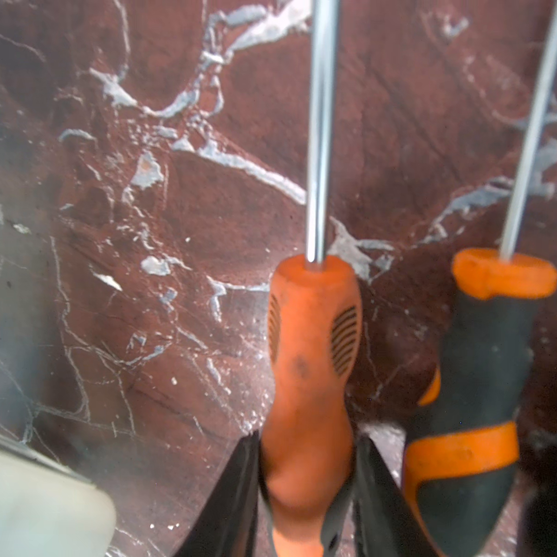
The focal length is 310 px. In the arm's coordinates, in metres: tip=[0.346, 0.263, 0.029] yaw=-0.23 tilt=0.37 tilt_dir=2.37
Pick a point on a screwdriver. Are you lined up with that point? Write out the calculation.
Screwdriver: pixel (461, 447)
Spot straight below the gripper: (305, 453)
Gap right in the picture ≈ 0.040 m
Gap up in the picture ≈ 0.019 m
Picture right, in the arm's axes = (cos(yaw), sin(yaw)) = (cos(-0.23), sin(-0.23)) = (0.974, -0.228)
Picture up, in the arm's axes = (-sin(yaw), cos(yaw)) = (0.228, 0.974)
Move = gap right × picture right + gap up × picture up = 0.040 × (0.974, -0.228) + 0.019 × (0.228, 0.974) = (0.043, 0.009) m
Target = tip + move = (0.346, 0.263) + (0.043, 0.009) = (0.389, 0.272) m
Distance to move = √(0.043² + 0.009²) = 0.044 m
Lined up (within 0.02 m)? 0.044 ≥ 0.02, so no
